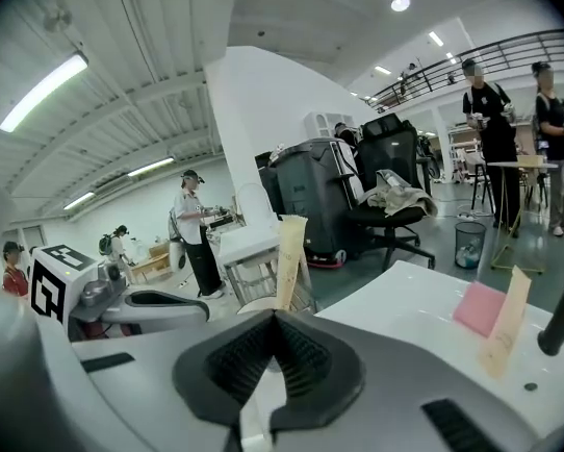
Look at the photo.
Q: Tell me the distance from the viewpoint to the package at [290, 261]. Give it in m.
A: 0.16 meters
Q: Work out whether the spot at [194, 132] or the spot at [355, 200] is the more distant one.
A: The spot at [194, 132]
Q: If I'm looking through this camera, how far away is the spot at [139, 211]? Give it in m.
A: 3.40 meters
